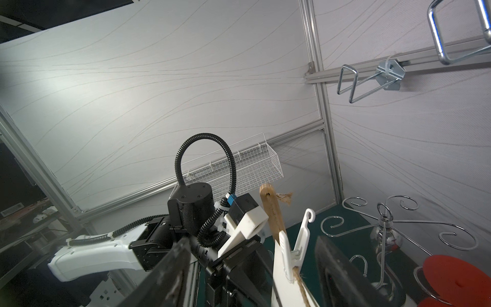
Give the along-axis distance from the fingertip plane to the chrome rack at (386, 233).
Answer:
Roughly 6.6 inches.
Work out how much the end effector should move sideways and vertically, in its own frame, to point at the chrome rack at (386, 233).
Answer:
Aligning the claw with the chrome rack at (386, 233) in the gripper's own frame takes 10.1 inches to the right and 7.7 inches down.
